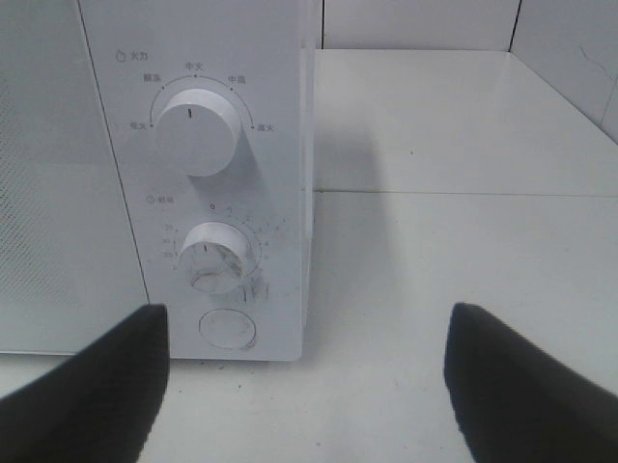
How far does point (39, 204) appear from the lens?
0.857ft

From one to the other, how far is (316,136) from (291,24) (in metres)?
0.47

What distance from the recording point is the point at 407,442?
11.42 inches

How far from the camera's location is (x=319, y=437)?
0.29m

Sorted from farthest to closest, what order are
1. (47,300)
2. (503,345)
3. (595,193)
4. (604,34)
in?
(604,34)
(595,193)
(47,300)
(503,345)

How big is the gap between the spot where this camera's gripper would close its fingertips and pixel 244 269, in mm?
142

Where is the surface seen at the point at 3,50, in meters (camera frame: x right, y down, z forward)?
(-0.138, -0.073, 0.219)

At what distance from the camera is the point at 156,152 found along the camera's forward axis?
0.792ft

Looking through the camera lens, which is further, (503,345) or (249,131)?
(249,131)

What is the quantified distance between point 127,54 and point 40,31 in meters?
0.04

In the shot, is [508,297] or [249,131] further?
[508,297]

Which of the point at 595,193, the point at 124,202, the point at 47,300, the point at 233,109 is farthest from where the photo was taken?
the point at 595,193

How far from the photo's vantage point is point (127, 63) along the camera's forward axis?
21.9 centimetres

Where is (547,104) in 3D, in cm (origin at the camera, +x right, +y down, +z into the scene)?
(38.6, -17.5, 79.0)

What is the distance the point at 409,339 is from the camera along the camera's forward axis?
36.0 centimetres

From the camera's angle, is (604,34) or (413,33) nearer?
(604,34)

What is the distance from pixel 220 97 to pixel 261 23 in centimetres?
3.8

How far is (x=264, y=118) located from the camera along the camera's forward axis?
23.1cm

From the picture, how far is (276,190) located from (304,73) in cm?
6.1

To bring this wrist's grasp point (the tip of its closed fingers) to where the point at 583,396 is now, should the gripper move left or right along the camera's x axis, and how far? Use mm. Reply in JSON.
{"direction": "right", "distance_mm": 44}

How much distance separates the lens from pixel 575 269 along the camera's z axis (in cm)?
43.3

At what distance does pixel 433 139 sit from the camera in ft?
2.19

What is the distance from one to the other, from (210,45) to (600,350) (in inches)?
13.29

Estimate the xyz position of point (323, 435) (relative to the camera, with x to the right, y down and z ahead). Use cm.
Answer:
(0.8, 13.6, 29.4)

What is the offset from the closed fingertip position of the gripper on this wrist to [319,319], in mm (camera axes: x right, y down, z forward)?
(8, 53, 257)

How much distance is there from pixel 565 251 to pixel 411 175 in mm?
189

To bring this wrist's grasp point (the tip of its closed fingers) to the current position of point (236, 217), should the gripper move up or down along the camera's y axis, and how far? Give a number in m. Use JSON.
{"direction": "up", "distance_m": 0.028}
